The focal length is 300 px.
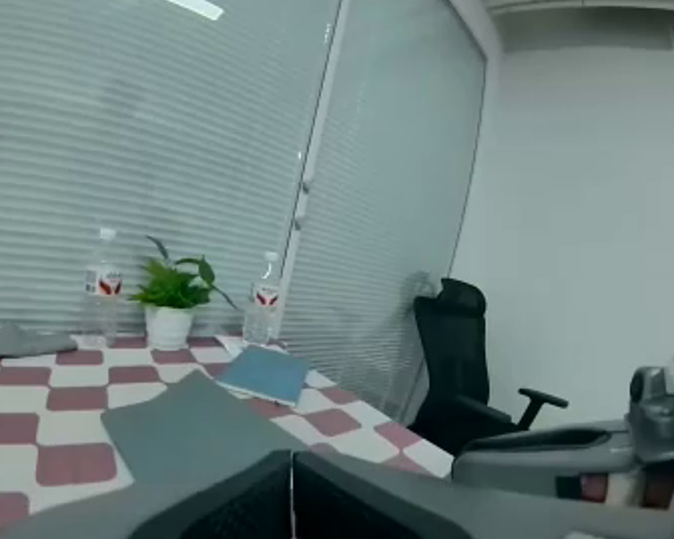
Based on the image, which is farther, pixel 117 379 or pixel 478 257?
pixel 478 257

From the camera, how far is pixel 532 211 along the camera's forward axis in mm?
1529

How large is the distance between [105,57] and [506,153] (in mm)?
1854

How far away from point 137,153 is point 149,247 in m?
0.21

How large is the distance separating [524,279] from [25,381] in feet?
6.24

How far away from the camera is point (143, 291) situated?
52.0cm

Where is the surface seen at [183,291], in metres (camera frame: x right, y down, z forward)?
(-0.306, 0.040, 0.556)

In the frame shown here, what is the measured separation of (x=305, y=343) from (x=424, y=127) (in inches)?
40.31

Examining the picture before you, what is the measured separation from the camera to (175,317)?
0.53 meters

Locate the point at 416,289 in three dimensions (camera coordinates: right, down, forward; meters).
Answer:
(0.386, 0.093, 1.468)

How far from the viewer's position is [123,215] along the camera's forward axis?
0.54 metres

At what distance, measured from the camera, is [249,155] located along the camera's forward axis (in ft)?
2.39

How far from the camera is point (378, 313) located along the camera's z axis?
127.5 centimetres

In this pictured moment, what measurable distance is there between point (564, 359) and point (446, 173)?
1.11 m

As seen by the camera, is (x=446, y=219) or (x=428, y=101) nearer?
(x=428, y=101)

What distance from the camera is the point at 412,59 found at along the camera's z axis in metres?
1.13

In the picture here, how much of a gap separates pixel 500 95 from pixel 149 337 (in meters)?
2.17

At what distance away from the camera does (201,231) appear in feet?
2.21

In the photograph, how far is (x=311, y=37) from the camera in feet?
2.57

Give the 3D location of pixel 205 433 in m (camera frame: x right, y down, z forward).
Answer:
(-0.158, 0.201, 0.313)

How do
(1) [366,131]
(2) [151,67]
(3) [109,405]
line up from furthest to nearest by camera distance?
(1) [366,131] → (2) [151,67] → (3) [109,405]

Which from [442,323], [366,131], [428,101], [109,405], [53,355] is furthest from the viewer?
[442,323]

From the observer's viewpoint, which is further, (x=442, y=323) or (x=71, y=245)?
(x=442, y=323)
